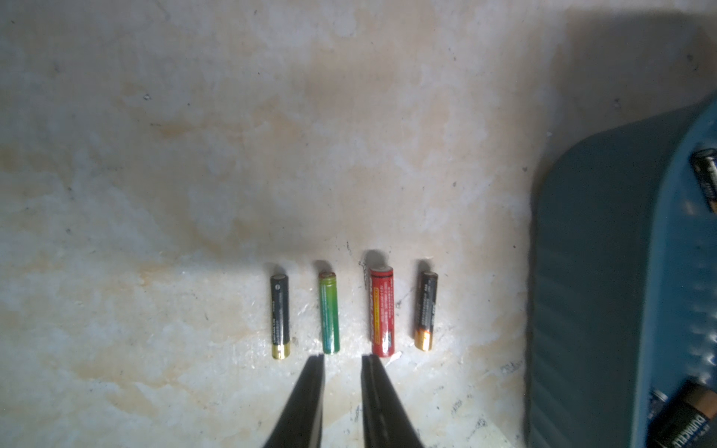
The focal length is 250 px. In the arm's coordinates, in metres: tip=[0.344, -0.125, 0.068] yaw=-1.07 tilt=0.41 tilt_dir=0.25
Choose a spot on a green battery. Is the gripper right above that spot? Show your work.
Green battery: at (327, 277)
Where the gripper would land: (341, 313)
Error right in the image ≈ -0.008 m
Error up in the image ≈ 0.020 m
Image right, in the arm's axes = (cos(yaw), sin(yaw)) = (cos(-1.07), sin(-1.07)) = (0.480, -0.877)
Image up, in the arm's axes = (-sin(yaw), cos(yaw)) = (0.877, 0.480)
Move = error right × image right + error up × image up = -0.008 × (0.480, -0.877) + 0.020 × (0.877, 0.480) = (0.014, 0.017) m
Target = tip + move = (0.344, -0.125) + (0.014, 0.017) = (0.358, -0.108) m
Distance to move = √(0.014² + 0.017²) = 0.022 m
Lined up (within 0.02 m)? 0.022 ≥ 0.02, so no
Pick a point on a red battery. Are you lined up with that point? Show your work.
Red battery: at (382, 274)
Where the gripper would land: (341, 313)
Error right in the image ≈ 0.021 m
Error up in the image ≈ 0.022 m
Image right, in the arm's axes = (cos(yaw), sin(yaw)) = (cos(-1.07), sin(-1.07)) = (0.480, -0.877)
Image up, in the arm's axes = (-sin(yaw), cos(yaw)) = (0.877, 0.480)
Move = error right × image right + error up × image up = 0.021 × (0.480, -0.877) + 0.022 × (0.877, 0.480) = (0.029, -0.008) m
Target = tip + move = (0.344, -0.125) + (0.029, -0.008) = (0.373, -0.133) m
Distance to move = √(0.029² + (-0.008)²) = 0.030 m
Lined up (within 0.02 m)? 0.030 ≥ 0.02, so no
